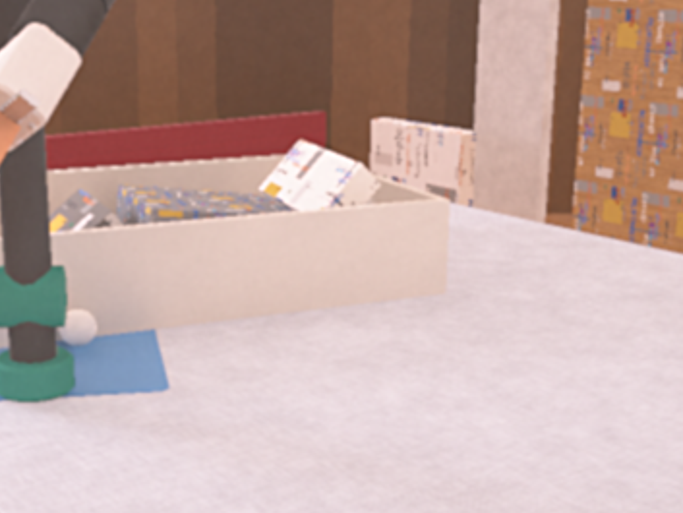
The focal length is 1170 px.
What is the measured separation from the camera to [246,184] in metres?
1.76

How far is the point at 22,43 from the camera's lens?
0.70 metres

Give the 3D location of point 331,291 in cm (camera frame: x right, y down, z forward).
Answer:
(-1.2, 4.2, 141.6)

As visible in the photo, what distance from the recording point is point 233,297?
53.47 inches

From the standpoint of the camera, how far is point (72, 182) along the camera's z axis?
163.7 cm

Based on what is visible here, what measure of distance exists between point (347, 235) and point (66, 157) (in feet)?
2.48

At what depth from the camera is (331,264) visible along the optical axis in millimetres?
1407

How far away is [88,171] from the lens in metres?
1.64

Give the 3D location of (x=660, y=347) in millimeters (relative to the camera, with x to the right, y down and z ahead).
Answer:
(346, 99, 1299)

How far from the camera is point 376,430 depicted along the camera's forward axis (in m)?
1.05

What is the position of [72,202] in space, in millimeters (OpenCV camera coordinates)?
(-350, -71, 1512)

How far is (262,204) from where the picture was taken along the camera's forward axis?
5.101 ft

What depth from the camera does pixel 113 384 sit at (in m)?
1.14

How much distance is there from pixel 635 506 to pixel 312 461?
0.26 m
